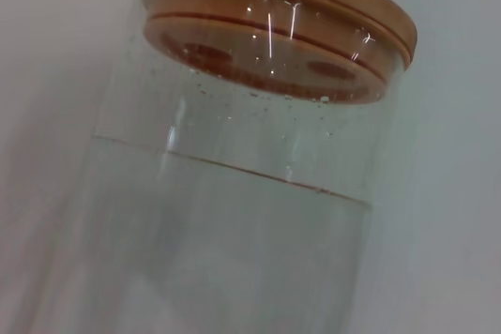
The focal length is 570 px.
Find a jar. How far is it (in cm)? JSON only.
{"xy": [218, 216], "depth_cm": 35.6}
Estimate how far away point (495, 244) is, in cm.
41.1
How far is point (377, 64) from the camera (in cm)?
26.8
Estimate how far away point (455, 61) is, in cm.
41.6
